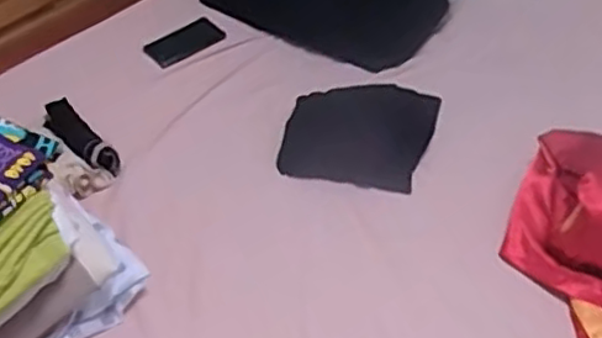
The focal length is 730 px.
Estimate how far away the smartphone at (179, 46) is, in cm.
141.4
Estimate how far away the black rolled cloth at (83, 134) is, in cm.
123.3
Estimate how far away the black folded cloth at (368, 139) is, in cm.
124.1
